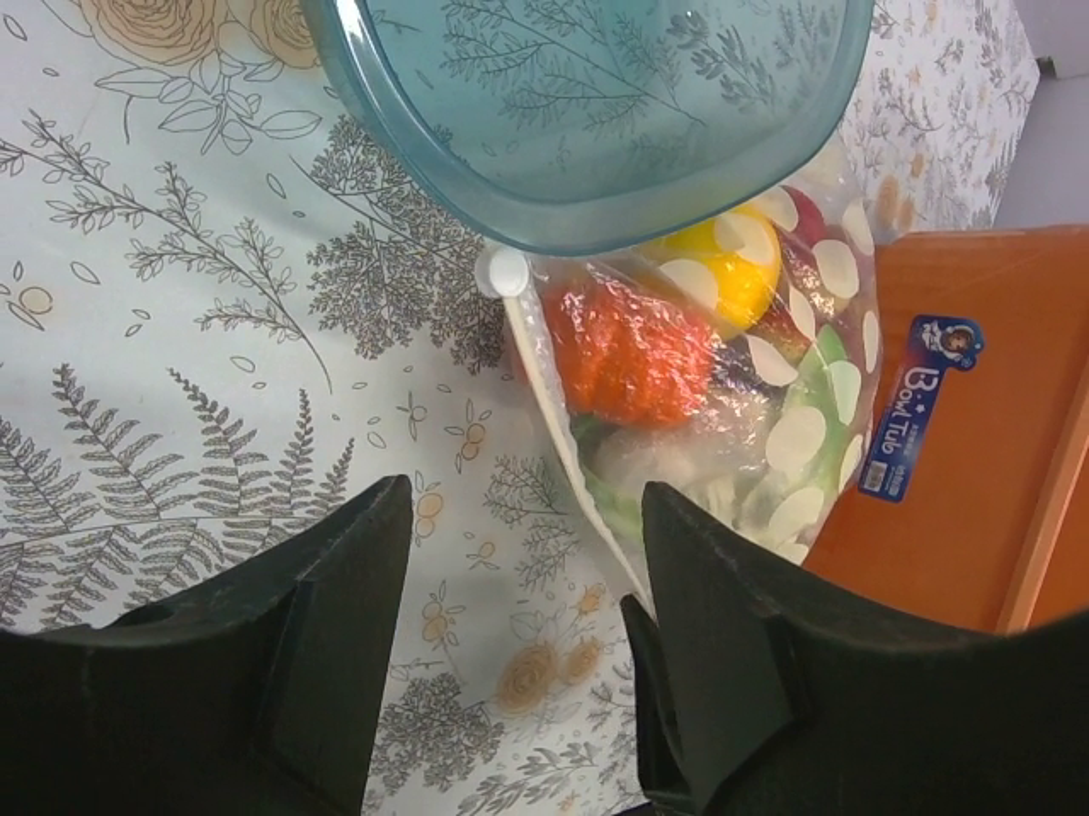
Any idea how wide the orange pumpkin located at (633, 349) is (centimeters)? Just about 6.3 centimeters.
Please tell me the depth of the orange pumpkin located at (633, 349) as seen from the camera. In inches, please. Roughly 9.5 inches.
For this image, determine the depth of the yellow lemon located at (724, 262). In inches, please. 10.7 inches, roughly.
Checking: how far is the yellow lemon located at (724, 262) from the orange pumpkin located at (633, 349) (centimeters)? roughly 6.4 centimeters
